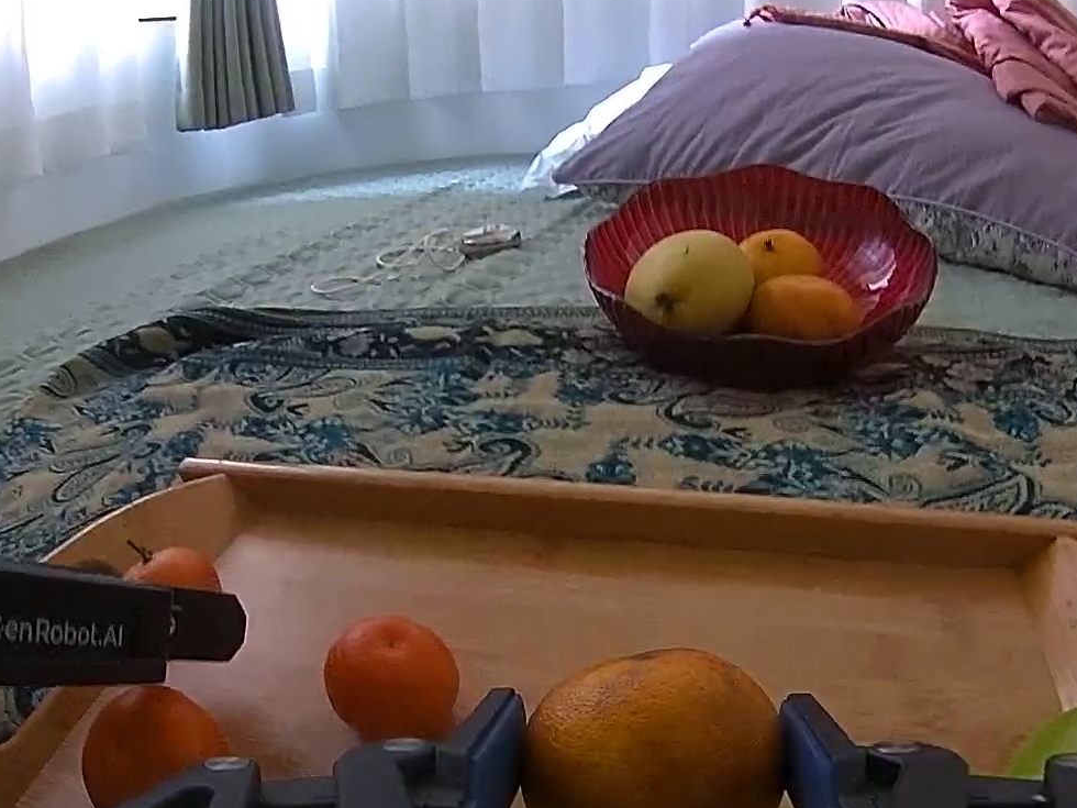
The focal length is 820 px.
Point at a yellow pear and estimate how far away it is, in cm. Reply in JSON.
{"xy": [690, 281], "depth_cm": 43.6}
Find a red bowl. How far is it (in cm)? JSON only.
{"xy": [867, 241], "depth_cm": 50.4}
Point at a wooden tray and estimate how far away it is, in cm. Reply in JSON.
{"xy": [952, 629], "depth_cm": 24.9}
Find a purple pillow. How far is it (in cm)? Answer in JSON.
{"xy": [1007, 191], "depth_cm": 71.0}
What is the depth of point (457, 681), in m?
0.210
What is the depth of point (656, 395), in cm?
42.4
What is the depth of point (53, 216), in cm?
109.9
